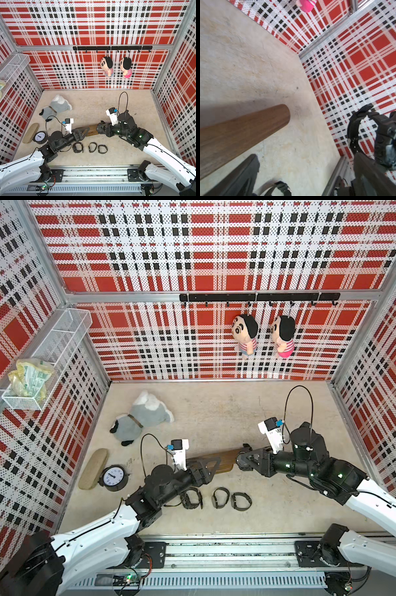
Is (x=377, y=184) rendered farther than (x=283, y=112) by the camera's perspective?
No

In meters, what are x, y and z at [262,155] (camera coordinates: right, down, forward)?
(-0.081, 0.126, 0.265)

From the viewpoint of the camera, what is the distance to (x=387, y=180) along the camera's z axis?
0.060 m

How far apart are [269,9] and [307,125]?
1.818 ft

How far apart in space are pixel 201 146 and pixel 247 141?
52 millimetres

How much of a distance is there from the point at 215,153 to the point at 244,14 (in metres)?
0.543

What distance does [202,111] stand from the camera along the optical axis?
21.3 centimetres

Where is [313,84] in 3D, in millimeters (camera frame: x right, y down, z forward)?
(124, -99, 838)

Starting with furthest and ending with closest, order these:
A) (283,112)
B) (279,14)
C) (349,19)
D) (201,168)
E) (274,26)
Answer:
(349,19) > (274,26) > (279,14) > (283,112) > (201,168)

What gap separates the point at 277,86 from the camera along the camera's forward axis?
1.439ft

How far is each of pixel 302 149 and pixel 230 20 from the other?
18.96 inches

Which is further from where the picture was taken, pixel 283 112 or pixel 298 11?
pixel 298 11

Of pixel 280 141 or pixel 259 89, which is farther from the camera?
pixel 259 89

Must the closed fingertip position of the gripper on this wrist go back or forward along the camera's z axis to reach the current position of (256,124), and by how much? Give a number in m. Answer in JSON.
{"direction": "forward", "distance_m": 0.089}

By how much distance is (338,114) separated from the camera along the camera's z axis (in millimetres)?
728

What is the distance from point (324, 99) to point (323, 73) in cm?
18.3

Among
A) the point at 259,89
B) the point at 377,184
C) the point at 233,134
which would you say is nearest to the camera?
the point at 377,184

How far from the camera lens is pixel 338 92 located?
73.5 centimetres

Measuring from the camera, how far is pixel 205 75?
245 millimetres

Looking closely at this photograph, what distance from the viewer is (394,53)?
57.8cm

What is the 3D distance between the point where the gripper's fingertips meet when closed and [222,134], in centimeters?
10.6

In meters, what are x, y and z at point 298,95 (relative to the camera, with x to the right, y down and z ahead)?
(0.006, -0.010, 0.542)

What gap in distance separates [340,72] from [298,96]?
387 millimetres

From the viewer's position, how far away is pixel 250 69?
35.9 centimetres

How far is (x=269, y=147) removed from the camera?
28.9cm

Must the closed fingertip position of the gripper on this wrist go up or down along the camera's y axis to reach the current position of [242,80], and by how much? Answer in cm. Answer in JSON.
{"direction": "up", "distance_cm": 9.4}

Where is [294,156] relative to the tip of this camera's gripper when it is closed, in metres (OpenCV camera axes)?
(-0.015, 0.120, 0.248)
